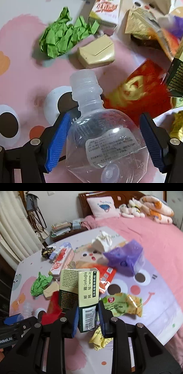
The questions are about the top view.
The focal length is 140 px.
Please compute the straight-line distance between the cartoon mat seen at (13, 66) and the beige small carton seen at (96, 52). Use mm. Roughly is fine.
about 139 millimeters
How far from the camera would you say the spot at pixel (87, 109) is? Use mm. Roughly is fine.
about 134 millimeters
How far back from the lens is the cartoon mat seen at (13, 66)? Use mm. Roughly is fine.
about 200 millimeters
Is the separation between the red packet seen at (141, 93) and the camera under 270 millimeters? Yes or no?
yes
